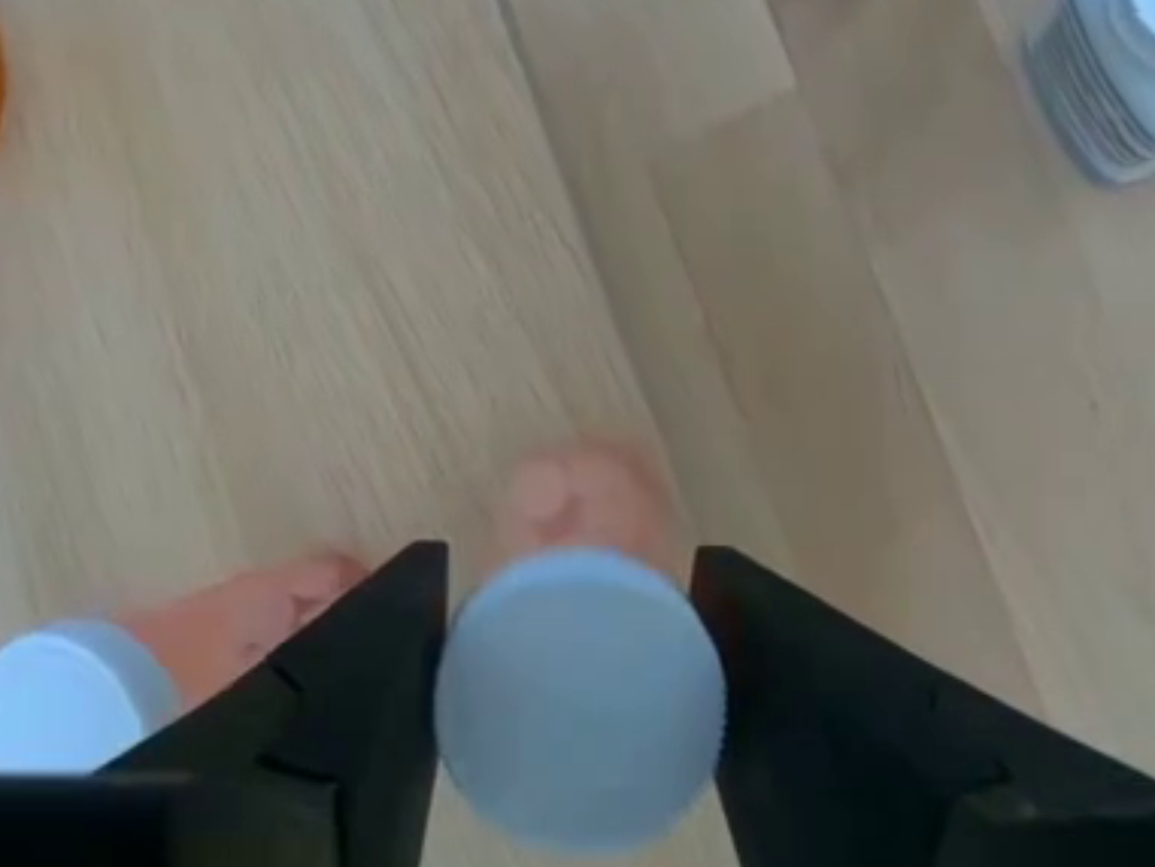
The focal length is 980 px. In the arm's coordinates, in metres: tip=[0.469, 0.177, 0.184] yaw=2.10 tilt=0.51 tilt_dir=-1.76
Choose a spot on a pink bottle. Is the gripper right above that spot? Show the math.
Pink bottle: pixel (574, 683)
Going straight down, the gripper lands at: (576, 591)
Offset right in the picture ≈ 0.006 m
Offset up in the picture ≈ -0.005 m
Picture right, in the arm's axes = (cos(yaw), sin(yaw)) = (cos(2.10), sin(2.10)) = (-0.505, 0.863)
Picture up, in the arm's axes = (-sin(yaw), cos(yaw)) = (-0.863, -0.505)
Move = offset right × picture right + offset up × picture up = 0.006 × (-0.505, 0.863) + (-0.005) × (-0.863, -0.505) = (0.001, 0.008) m
New position = tip + move = (0.469, 0.177) + (0.001, 0.008) = (0.470, 0.185) m
Distance to move = √(0.001² + 0.008²) = 0.008 m
Lined up (within 0.02 m)? 0.008 < 0.02, so yes
